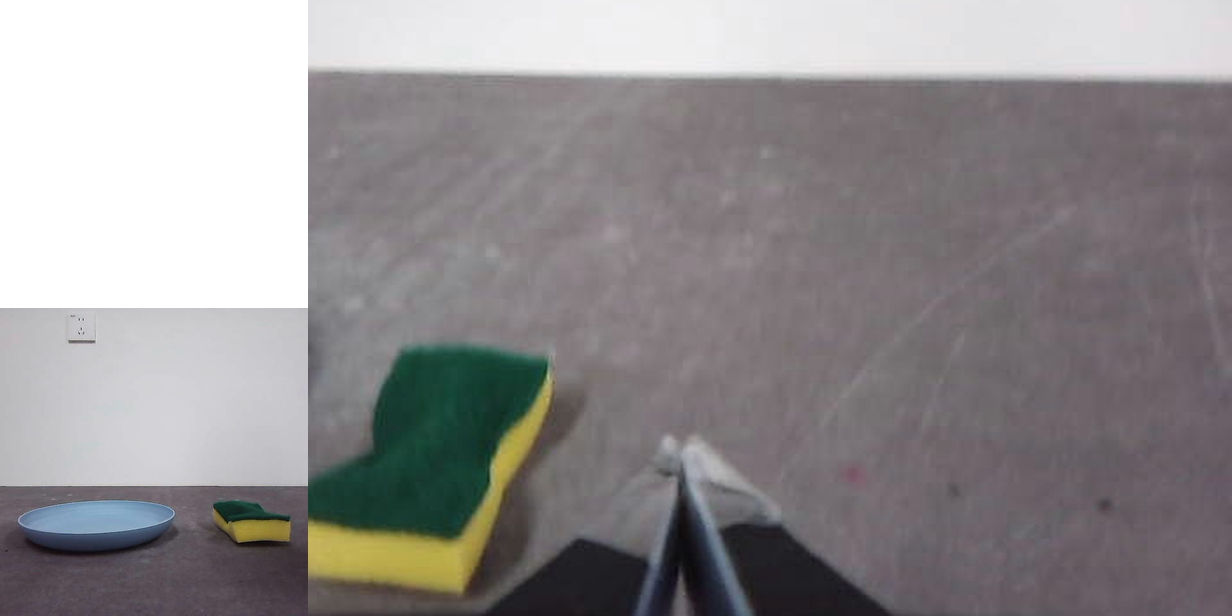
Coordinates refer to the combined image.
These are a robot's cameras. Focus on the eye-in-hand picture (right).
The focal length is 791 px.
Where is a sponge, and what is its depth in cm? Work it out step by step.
Location: (426, 462)
Edge pixels: (358, 580), (467, 344)
Apparent size = sqrt((467 - 358)**2 + (580 - 344)**2) = 260 px
Real size ~ 10.0 cm
Distance from the camera = focal length * real size / apparent size = 791 * 10.0 / 260 = 30.4 cm
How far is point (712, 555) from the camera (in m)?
0.098
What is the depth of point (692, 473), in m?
0.118
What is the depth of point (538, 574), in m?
0.089
